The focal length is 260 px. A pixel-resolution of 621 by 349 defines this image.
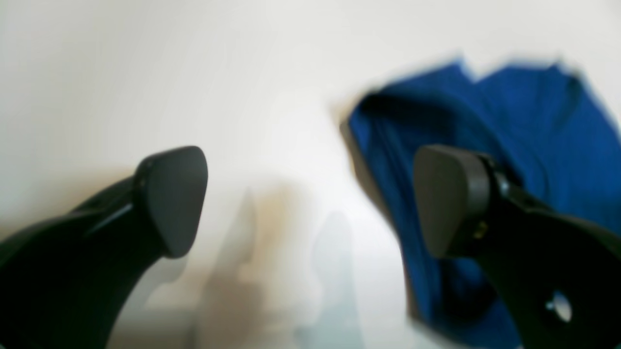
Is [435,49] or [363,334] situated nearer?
[363,334]

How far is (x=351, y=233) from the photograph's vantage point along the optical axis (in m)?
0.168

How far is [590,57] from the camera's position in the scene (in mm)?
243

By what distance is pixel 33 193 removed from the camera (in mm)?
137

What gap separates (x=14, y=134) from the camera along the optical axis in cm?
13.9

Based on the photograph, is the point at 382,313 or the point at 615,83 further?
the point at 615,83

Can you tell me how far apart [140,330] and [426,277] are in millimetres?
166

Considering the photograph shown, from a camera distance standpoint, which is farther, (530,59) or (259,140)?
(530,59)

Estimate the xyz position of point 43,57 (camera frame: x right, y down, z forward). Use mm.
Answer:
(-157, -69, 148)

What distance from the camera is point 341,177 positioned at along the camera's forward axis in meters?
0.172

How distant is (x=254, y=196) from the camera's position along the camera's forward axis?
159 millimetres

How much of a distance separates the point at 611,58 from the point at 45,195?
0.463 meters

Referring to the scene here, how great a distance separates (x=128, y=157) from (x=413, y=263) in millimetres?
183

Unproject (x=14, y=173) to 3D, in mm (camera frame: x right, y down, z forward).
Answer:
(-159, -2, 136)

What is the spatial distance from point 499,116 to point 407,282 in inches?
6.09

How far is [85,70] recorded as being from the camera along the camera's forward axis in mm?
152

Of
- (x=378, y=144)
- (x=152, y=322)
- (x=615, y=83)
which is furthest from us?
(x=615, y=83)

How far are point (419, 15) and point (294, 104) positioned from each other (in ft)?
0.422

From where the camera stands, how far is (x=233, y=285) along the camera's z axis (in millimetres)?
148

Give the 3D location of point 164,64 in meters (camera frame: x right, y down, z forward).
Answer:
(-0.093, -0.070, 0.161)

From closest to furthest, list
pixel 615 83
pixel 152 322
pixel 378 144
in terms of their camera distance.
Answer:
pixel 152 322, pixel 378 144, pixel 615 83

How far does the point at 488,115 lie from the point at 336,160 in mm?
136

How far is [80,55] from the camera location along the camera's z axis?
0.500 feet
